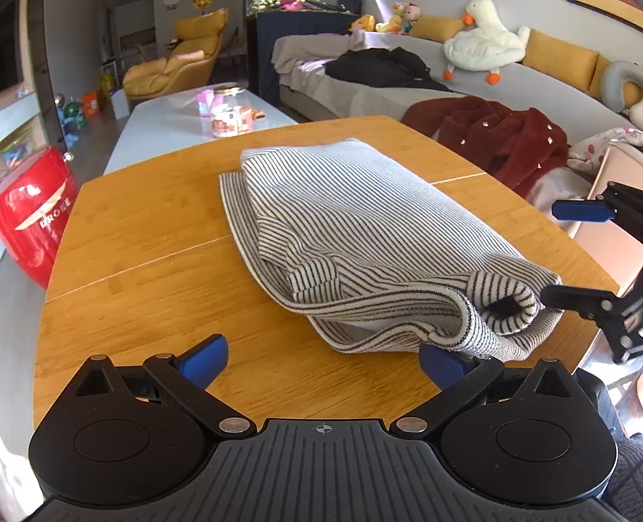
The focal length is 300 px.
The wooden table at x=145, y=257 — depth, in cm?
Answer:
approximately 24.9 cm
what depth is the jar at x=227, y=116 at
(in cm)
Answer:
approximately 70.6 cm
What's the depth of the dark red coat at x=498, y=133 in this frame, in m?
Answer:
approximately 0.668 m
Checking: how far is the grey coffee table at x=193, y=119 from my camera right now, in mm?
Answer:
approximately 912 mm
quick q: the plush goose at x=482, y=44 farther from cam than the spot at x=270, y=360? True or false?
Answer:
true
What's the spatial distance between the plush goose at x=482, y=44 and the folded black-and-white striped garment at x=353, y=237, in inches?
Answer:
approximately 63.2 in
